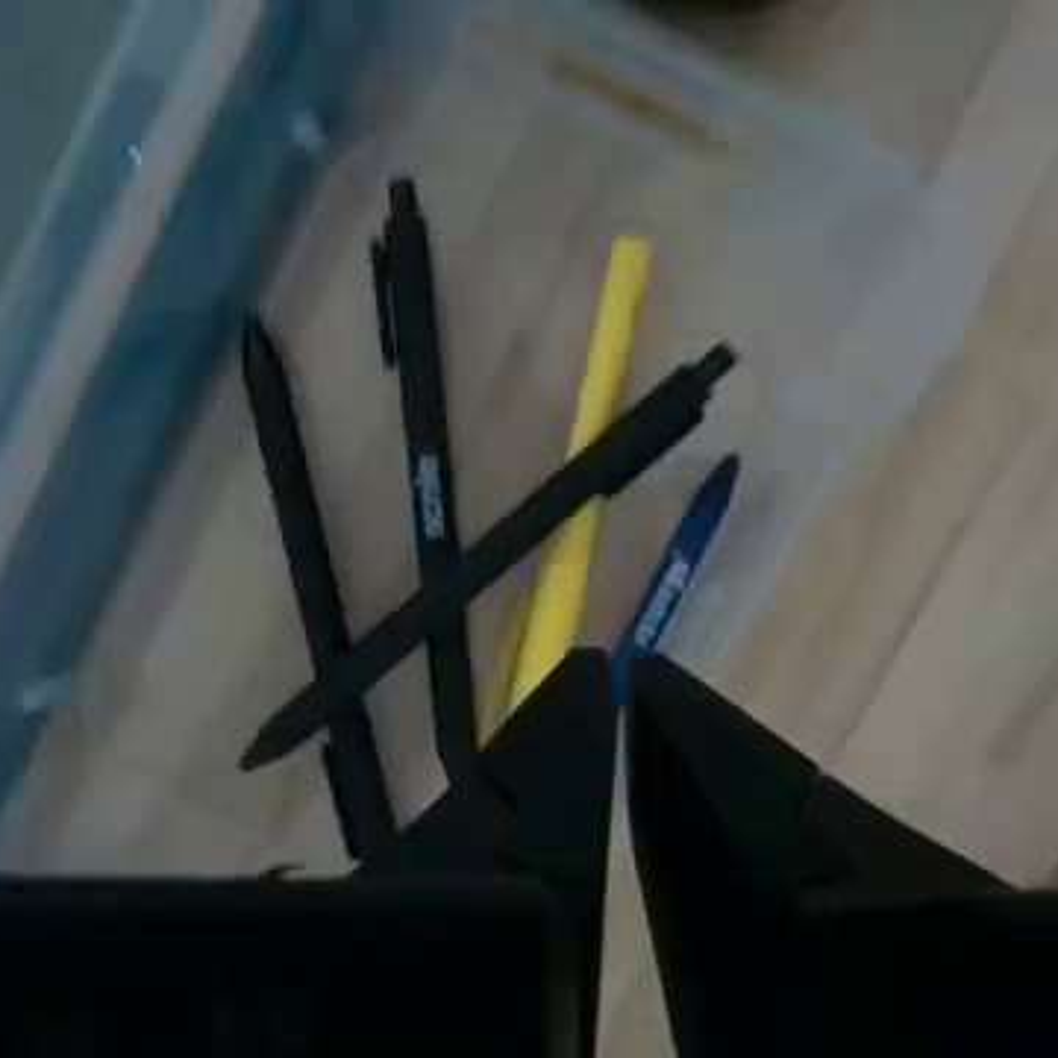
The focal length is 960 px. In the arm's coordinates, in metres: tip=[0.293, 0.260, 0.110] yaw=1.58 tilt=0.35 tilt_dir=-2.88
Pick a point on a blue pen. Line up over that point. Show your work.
Blue pen: at (695, 533)
Spot straight below the gripper: (636, 615)
Gap right in the image ≈ 0.013 m
Gap up in the image ≈ 0.019 m
Image right, in the arm's axes = (cos(yaw), sin(yaw)) = (cos(1.58), sin(1.58)) = (-0.009, 1.000)
Image up, in the arm's axes = (-sin(yaw), cos(yaw)) = (-1.000, -0.009)
Move = gap right · image right + gap up · image up = 0.013 · (-0.009, 1.000) + 0.019 · (-1.000, -0.009) = (-0.019, 0.013) m
Goal = tip + move = (0.293, 0.260) + (-0.019, 0.013) = (0.274, 0.273) m
Length of the move = √((-0.019)² + 0.013²) = 0.023 m
Lined up already (within 0.02 m)? 0.023 ≥ 0.02, so no
